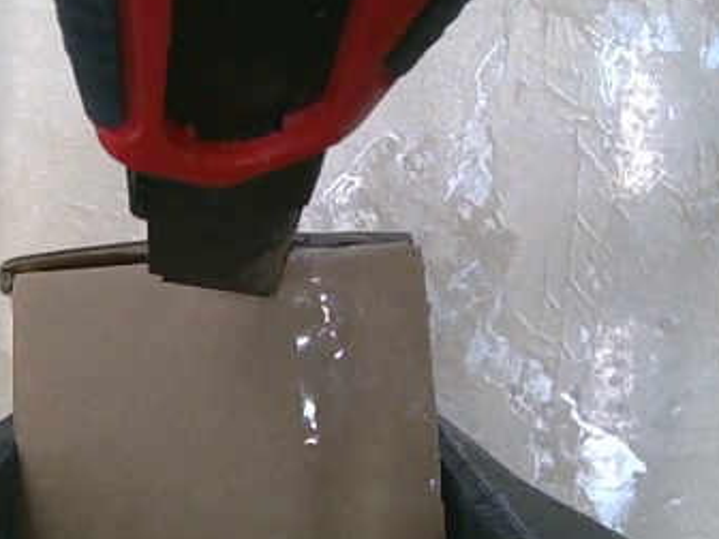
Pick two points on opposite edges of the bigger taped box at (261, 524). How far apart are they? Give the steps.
Physical span ≈ 5.6 cm
Edges: (25, 534), (442, 518)
Span in pixels = √((442 - 25)² + (534 - 518)²) = 417 px
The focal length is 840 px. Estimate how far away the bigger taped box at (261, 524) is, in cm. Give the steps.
Distance = focal length · physical span / span in pixels = 840 · 5.6 / 417 = 11.3 cm
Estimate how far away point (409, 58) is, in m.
0.070
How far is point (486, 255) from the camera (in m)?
0.214
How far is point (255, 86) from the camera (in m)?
0.072
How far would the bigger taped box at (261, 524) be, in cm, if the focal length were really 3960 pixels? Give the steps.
Distance = focal length · physical span / span in pixels = 3960 · 5.6 / 417 = 53.2 cm
